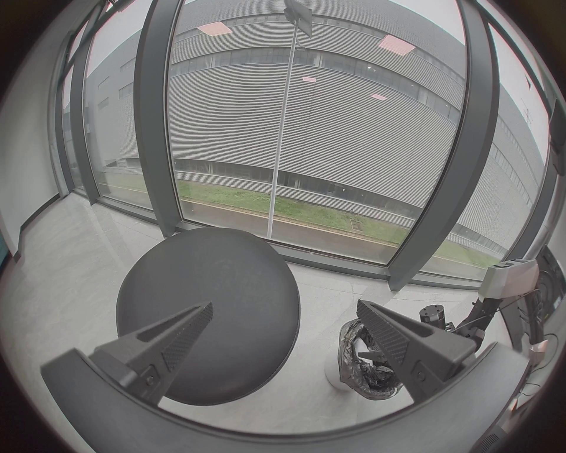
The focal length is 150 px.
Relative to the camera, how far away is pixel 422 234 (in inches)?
23.41

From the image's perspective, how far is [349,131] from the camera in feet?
1.625

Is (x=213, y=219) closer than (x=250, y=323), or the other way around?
(x=250, y=323)

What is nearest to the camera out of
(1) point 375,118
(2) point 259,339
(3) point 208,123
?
(2) point 259,339

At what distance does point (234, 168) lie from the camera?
2.179 feet

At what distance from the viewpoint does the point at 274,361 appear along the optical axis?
0.154 metres

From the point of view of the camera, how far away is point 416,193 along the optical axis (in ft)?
1.888

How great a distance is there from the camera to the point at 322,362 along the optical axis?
1.515ft

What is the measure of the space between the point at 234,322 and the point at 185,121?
2.681ft

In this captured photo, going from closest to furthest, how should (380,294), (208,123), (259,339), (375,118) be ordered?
(259,339), (375,118), (208,123), (380,294)

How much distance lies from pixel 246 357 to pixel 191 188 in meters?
0.850

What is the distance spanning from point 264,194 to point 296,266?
0.413 meters

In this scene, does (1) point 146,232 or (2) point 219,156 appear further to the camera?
(1) point 146,232

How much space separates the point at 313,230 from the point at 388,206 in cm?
39.8

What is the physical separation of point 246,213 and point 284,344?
27.56 inches

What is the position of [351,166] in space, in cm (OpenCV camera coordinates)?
(28.1, -25.4, 57.9)

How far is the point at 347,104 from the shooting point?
1.433ft

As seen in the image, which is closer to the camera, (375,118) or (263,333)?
(263,333)

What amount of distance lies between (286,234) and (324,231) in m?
0.205

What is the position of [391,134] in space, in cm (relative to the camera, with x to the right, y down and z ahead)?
(42.2, -36.6, 46.1)

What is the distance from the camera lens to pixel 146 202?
0.889m

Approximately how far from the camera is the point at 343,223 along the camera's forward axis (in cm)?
75.1

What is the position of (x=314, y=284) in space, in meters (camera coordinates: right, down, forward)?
(0.160, 0.287, 0.745)
